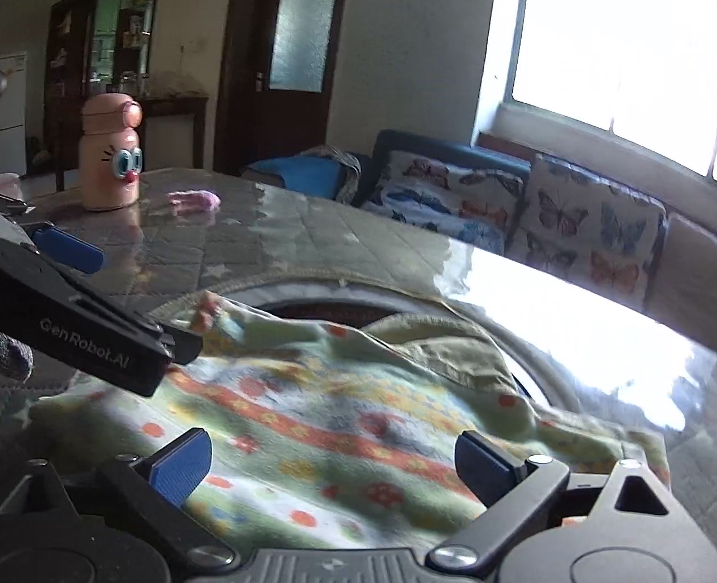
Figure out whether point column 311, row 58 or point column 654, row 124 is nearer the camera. Point column 654, row 124.
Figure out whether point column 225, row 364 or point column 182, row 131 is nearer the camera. Point column 225, row 364.
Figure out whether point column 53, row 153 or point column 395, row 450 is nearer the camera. Point column 395, row 450.
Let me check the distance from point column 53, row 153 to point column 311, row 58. 3.20m.
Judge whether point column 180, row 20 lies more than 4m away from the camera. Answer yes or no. No.
